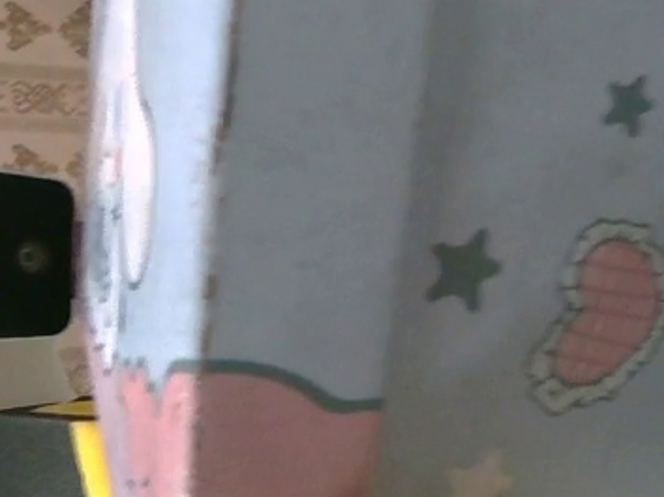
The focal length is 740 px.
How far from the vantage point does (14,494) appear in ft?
0.462

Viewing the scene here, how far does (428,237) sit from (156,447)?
29mm

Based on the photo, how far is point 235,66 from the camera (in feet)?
0.166

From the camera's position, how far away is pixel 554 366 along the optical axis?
62mm

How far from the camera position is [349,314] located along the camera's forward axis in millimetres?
56

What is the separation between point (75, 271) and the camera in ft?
0.654

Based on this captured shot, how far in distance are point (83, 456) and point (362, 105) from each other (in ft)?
0.323

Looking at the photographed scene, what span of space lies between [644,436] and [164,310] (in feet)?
0.148

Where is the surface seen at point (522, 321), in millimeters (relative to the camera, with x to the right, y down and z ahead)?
(16, 6, 61)

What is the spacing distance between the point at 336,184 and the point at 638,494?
0.044m

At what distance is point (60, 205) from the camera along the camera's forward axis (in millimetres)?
196

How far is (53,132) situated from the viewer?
76.0 cm

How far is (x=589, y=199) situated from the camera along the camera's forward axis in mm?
60

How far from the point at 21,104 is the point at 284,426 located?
2.539 ft

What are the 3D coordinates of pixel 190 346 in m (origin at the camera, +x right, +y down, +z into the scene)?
(-0.010, 0.007, 0.055)

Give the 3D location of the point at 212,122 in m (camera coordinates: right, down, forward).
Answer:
(-0.008, -0.009, 0.051)

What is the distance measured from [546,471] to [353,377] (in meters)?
0.022

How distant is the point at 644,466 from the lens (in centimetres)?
6.7
